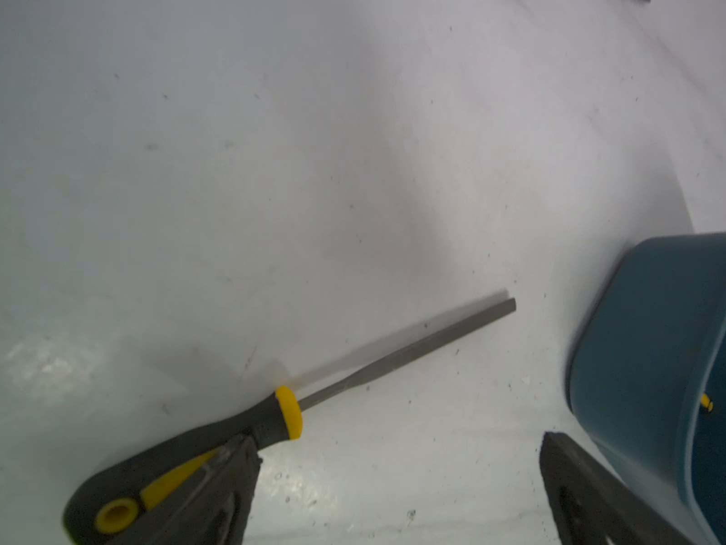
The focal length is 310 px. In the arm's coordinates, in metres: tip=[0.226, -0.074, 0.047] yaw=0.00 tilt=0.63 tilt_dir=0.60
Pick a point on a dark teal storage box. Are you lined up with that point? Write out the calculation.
Dark teal storage box: at (693, 326)
Spot straight below the gripper: (345, 397)
Offset right in the picture ≈ 0.176 m
Offset up in the picture ≈ 0.014 m
Picture right, in the arm's axes = (cos(yaw), sin(yaw)) = (cos(0.00), sin(0.00)) = (1.000, 0.000)
Picture up, in the arm's axes = (-sin(yaw), cos(yaw)) = (0.000, 1.000)
Move = offset right × picture right + offset up × picture up = 0.176 × (1.000, 0.000) + 0.014 × (0.000, 1.000) = (0.176, 0.014) m
Goal = tip + move = (0.226, -0.074) + (0.176, 0.014) = (0.402, -0.060) m
Length of the move = √(0.176² + 0.014²) = 0.177 m
Lined up (within 0.02 m)? 0.177 ≥ 0.02, so no
